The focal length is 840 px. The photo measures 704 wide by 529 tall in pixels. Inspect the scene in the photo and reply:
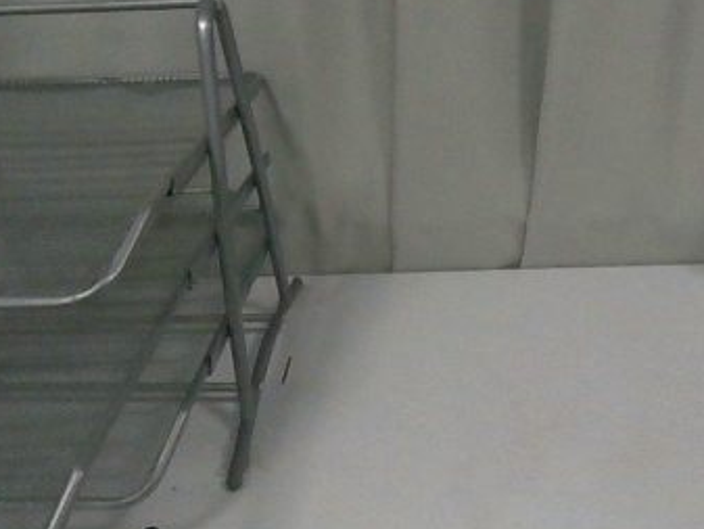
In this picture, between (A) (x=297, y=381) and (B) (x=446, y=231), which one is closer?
(A) (x=297, y=381)

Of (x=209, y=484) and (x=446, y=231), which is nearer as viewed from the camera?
(x=209, y=484)

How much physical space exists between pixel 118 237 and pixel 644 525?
33.1 centimetres

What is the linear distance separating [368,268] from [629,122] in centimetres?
25.1

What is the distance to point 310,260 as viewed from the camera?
29.23 inches

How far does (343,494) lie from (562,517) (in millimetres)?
130

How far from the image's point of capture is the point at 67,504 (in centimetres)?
36.9

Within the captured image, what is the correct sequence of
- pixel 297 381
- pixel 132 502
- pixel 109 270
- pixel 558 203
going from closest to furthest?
1. pixel 109 270
2. pixel 132 502
3. pixel 297 381
4. pixel 558 203

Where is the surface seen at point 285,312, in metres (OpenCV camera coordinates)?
(-0.053, 0.040, 0.675)

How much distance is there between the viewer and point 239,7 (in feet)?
2.106

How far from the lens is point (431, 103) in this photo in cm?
66.3

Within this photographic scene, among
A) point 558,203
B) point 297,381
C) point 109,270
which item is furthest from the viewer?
point 558,203

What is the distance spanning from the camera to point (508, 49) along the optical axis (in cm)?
64.6

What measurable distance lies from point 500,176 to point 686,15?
185 millimetres

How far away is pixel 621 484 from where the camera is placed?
482 millimetres

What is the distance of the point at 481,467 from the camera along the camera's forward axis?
0.505m

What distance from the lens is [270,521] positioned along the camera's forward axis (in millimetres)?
472

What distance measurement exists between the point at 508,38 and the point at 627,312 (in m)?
0.234

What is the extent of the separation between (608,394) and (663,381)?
0.144 ft

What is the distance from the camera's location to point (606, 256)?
28.55 inches

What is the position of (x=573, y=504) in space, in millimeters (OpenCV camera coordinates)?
(129, 140, 468)

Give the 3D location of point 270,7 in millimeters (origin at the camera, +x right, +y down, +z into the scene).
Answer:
(-59, -188, 640)
